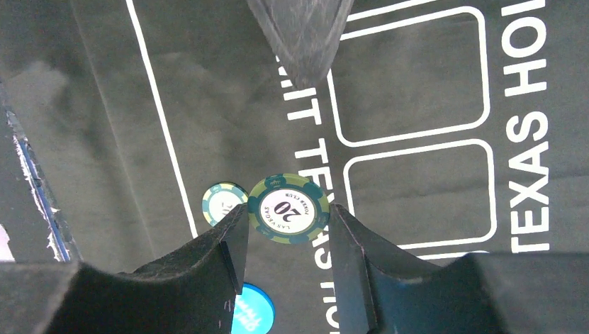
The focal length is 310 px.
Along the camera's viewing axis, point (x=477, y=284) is 0.032 meters out.
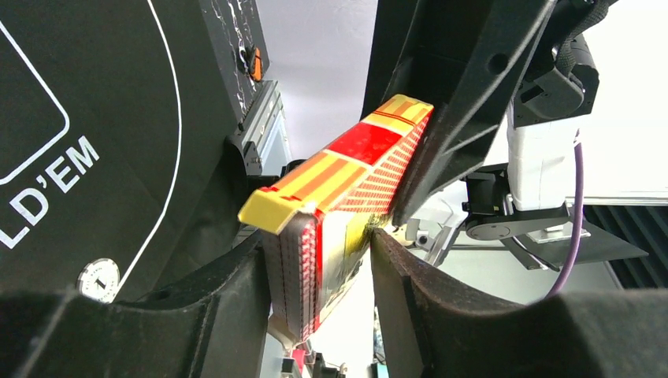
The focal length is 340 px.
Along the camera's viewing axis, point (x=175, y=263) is 0.372 meters out.
